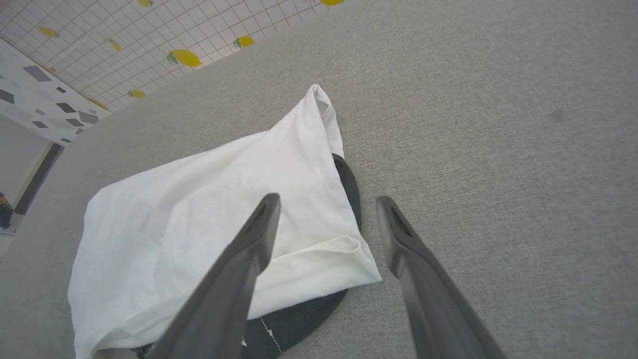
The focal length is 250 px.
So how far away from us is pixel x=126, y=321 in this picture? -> About 22.1 centimeters.
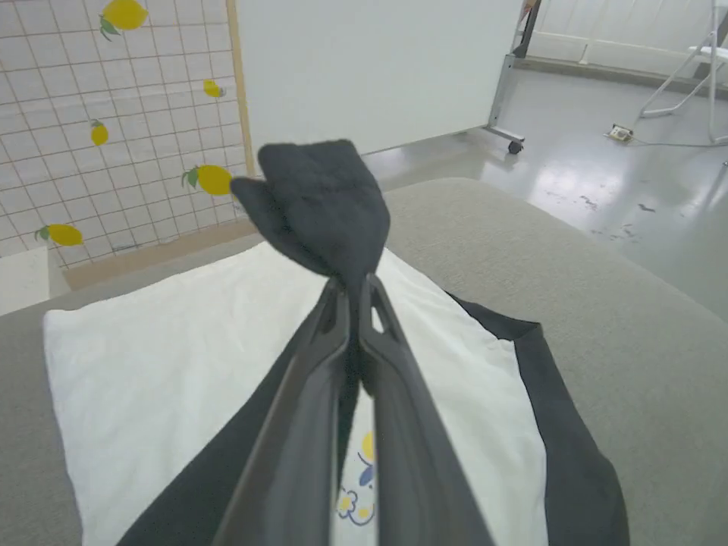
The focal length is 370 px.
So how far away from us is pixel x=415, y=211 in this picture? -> About 55.0 centimeters.
